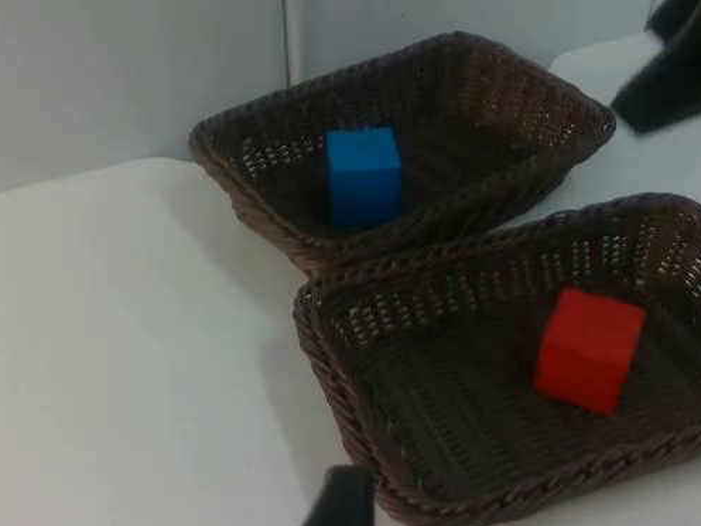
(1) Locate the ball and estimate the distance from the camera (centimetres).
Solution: I can't find the ball in this picture.
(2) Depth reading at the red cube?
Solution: About 49.7 centimeters.
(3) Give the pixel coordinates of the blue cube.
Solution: (363, 176)
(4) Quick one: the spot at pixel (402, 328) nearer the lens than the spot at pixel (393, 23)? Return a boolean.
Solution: True
